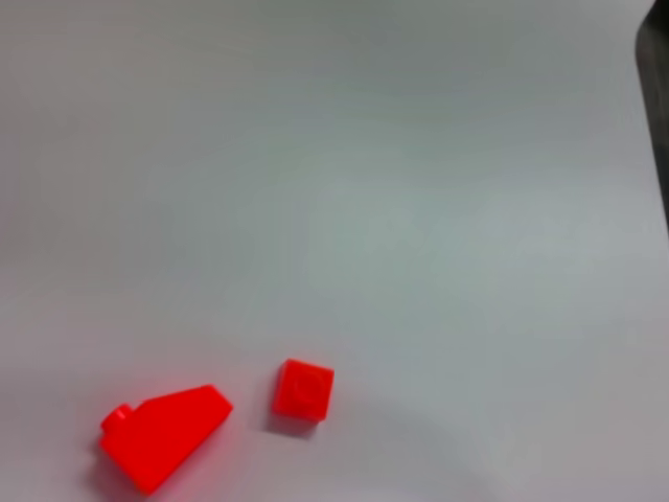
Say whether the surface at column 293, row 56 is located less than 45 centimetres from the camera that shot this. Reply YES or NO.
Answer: YES
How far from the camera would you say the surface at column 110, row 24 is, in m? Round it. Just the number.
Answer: 0.23
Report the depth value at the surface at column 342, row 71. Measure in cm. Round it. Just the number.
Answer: 25
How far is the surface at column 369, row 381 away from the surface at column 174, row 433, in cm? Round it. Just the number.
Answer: 7
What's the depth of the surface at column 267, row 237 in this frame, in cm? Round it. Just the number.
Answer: 22
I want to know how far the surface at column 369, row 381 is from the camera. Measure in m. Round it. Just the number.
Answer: 0.21
